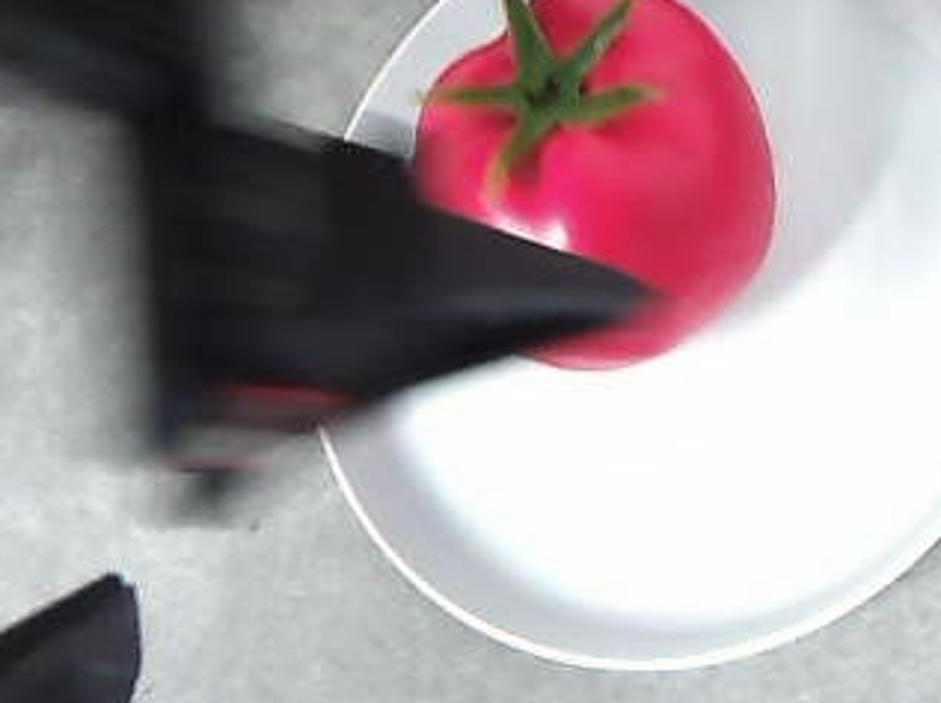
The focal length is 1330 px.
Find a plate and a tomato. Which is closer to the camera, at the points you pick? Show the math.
Plate: pixel (903, 327), depth ~ 28.9 cm
Tomato: pixel (610, 164), depth ~ 25.1 cm
Compare the depths: 25.1 < 28.9
Answer: tomato
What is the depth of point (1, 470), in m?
0.39
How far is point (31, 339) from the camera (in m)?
0.40
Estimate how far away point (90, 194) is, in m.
0.40
